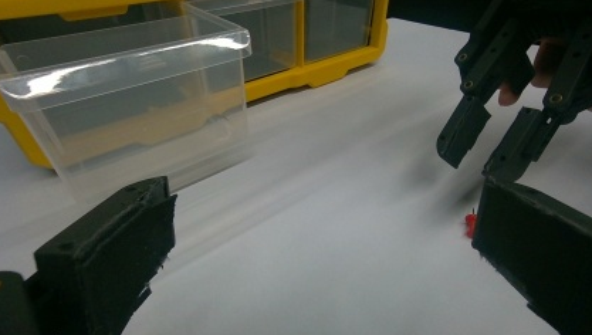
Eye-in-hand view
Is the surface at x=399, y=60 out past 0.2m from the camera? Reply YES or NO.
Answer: YES
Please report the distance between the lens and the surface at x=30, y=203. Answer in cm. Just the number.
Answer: 21.8
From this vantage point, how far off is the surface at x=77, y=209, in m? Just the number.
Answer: 0.213
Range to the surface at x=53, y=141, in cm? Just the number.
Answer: 15.3
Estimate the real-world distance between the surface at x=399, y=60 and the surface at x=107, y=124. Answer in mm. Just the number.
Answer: 386
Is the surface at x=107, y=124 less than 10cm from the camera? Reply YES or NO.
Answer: NO
